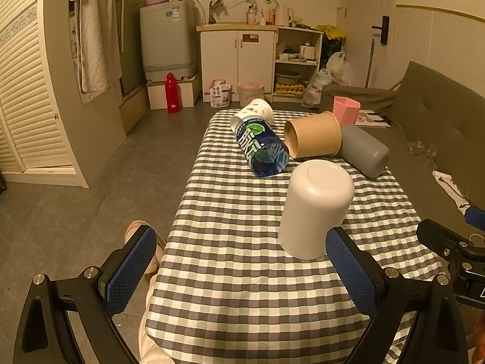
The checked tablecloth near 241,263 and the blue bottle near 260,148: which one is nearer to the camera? checked tablecloth
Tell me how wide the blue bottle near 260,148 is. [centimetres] 6
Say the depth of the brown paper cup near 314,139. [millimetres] 357
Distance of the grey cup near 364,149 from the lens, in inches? 13
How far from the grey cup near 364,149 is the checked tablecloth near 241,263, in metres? 0.28
